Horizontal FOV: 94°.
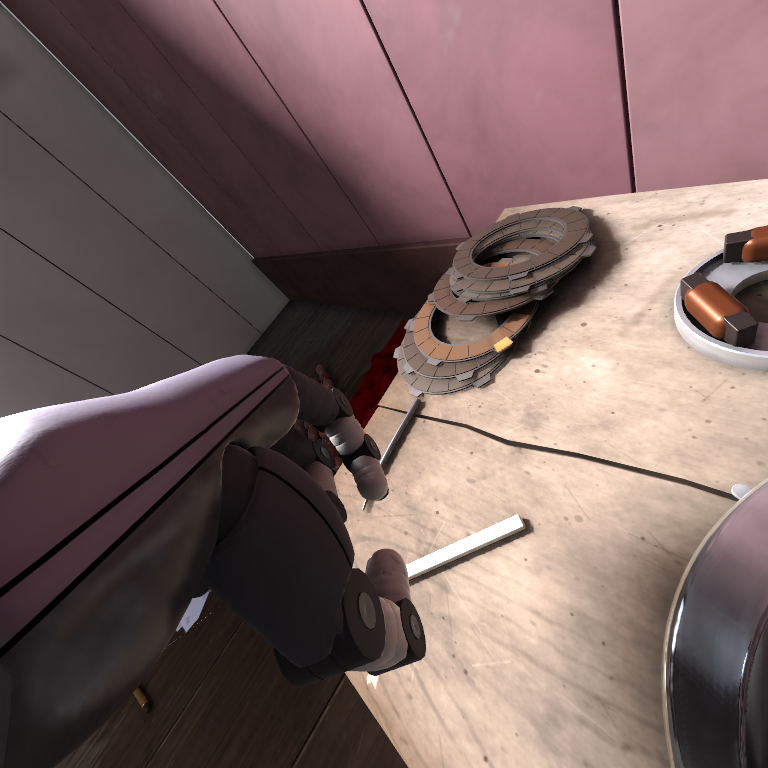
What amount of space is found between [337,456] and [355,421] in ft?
1.58

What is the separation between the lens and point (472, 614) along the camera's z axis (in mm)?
169

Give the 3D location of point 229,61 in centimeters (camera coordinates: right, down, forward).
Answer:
(-20.8, -43.5, 48.2)

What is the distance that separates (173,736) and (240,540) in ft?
2.29

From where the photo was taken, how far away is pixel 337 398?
163 millimetres

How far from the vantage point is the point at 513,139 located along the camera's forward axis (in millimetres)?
357

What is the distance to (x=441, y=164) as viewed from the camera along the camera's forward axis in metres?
0.43

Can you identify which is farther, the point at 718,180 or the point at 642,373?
the point at 718,180

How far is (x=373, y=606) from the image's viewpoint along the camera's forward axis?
0.304ft

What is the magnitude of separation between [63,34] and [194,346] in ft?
2.15

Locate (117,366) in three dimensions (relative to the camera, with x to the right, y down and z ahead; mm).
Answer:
(-690, -45, 926)

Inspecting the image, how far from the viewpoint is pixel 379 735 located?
0.38m

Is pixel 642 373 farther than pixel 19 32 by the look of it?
No

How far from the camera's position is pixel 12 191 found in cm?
74.4

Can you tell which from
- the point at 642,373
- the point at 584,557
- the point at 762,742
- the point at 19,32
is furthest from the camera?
the point at 19,32

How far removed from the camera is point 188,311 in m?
1.00

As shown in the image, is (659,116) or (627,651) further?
(659,116)

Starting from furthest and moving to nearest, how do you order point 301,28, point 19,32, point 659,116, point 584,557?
point 19,32 → point 301,28 → point 659,116 → point 584,557

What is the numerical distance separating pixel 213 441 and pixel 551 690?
0.535 ft

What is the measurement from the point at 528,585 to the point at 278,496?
14.4 cm

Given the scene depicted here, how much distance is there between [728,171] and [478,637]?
38.5cm

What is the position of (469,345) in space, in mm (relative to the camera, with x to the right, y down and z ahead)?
(61, -28, 257)

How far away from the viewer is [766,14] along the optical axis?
213mm
